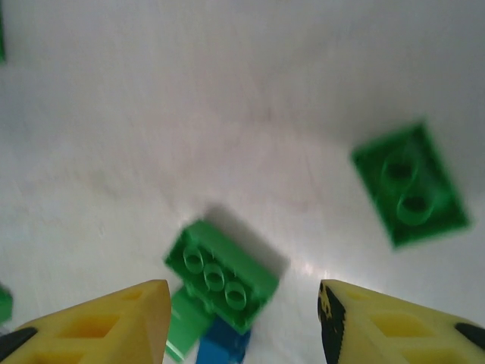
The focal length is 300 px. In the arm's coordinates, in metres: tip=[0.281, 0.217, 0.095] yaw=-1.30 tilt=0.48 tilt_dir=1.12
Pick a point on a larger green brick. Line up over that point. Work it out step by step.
Larger green brick: at (223, 275)
Going straight down, the gripper lands at: (296, 223)
Gap right in the picture ≈ -0.037 m
Gap up in the picture ≈ -0.028 m
Picture right, in the arm's axes = (cos(yaw), sin(yaw)) = (cos(-1.30), sin(-1.30)) = (0.267, -0.964)
Picture up, in the arm's axes = (-sin(yaw), cos(yaw)) = (0.964, 0.267)
Move = gap right × picture right + gap up × picture up = -0.037 × (0.267, -0.964) + (-0.028) × (0.964, 0.267) = (-0.037, 0.028) m
New position = tip + move = (0.281, 0.217) + (-0.037, 0.028) = (0.244, 0.245) m
Length of the move = √((-0.037)² + 0.028²) = 0.046 m
Lined up before moving (within 0.02 m)? 0.046 ≥ 0.02, so no
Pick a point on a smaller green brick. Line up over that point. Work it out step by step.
Smaller green brick: at (409, 184)
Going straight down, the gripper lands at: (296, 223)
Gap right in the picture ≈ 0.052 m
Gap up in the picture ≈ 0.028 m
Picture right, in the arm's axes = (cos(yaw), sin(yaw)) = (cos(-1.30), sin(-1.30)) = (0.267, -0.964)
Picture up, in the arm's axes = (-sin(yaw), cos(yaw)) = (0.964, 0.267)
Move = gap right × picture right + gap up × picture up = 0.052 × (0.267, -0.964) + 0.028 × (0.964, 0.267) = (0.041, -0.043) m
New position = tip + move = (0.281, 0.217) + (0.041, -0.043) = (0.322, 0.174) m
Length of the move = √(0.041² + (-0.043)²) = 0.059 m
Lined up before moving (within 0.02 m)? 0.059 ≥ 0.02, so no
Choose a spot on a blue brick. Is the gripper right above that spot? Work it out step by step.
Blue brick: at (223, 348)
Going straight down, the gripper lands at: (296, 223)
Gap right in the picture ≈ -0.037 m
Gap up in the picture ≈ -0.073 m
Picture right, in the arm's axes = (cos(yaw), sin(yaw)) = (cos(-1.30), sin(-1.30)) = (0.267, -0.964)
Picture up, in the arm's axes = (-sin(yaw), cos(yaw)) = (0.964, 0.267)
Move = gap right × picture right + gap up × picture up = -0.037 × (0.267, -0.964) + (-0.073) × (0.964, 0.267) = (-0.080, 0.016) m
New position = tip + move = (0.281, 0.217) + (-0.080, 0.016) = (0.201, 0.233) m
Length of the move = √((-0.080)² + 0.016²) = 0.082 m
Lined up (within 0.02 m)? 0.082 ≥ 0.02, so no
